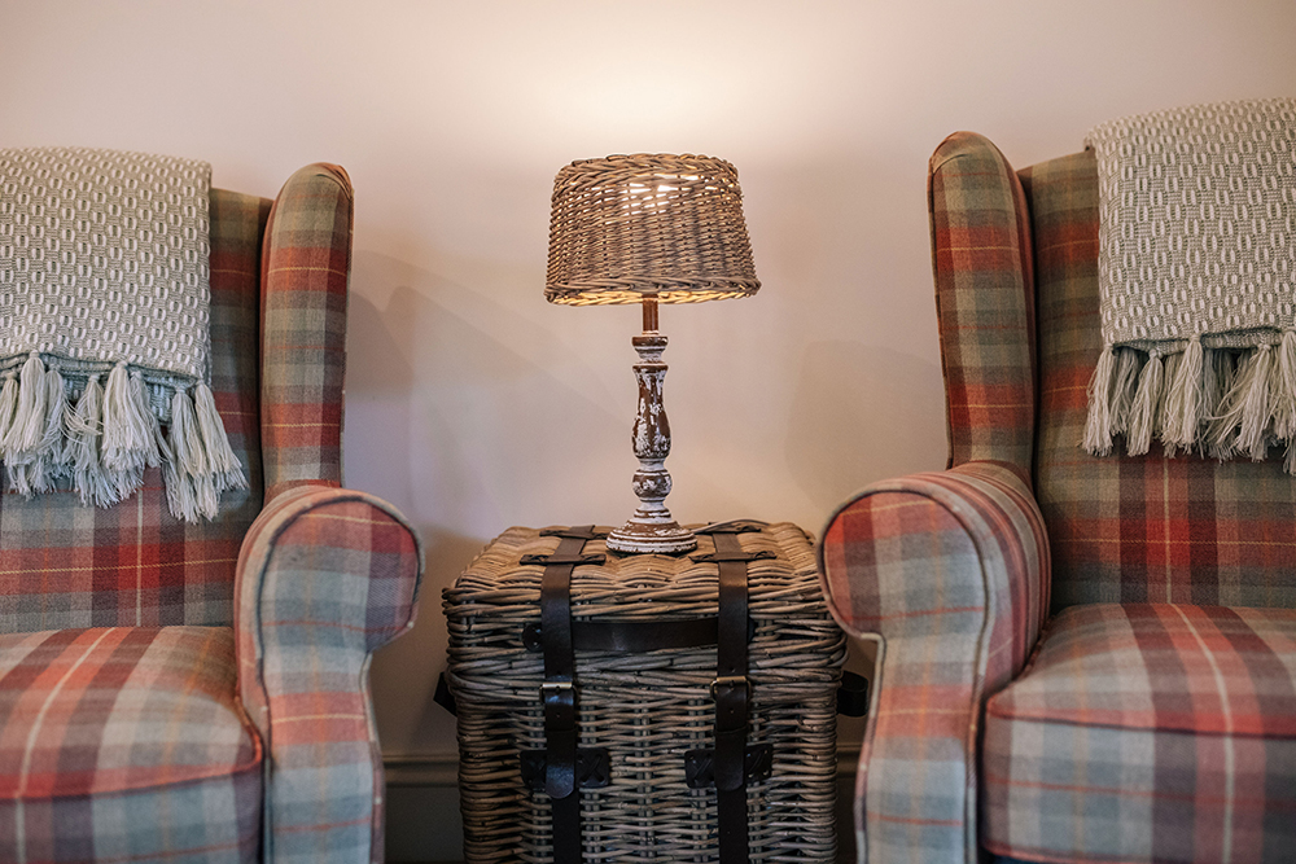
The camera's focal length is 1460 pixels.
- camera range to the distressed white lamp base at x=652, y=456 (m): 1.69
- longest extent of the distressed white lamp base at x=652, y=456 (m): 0.29
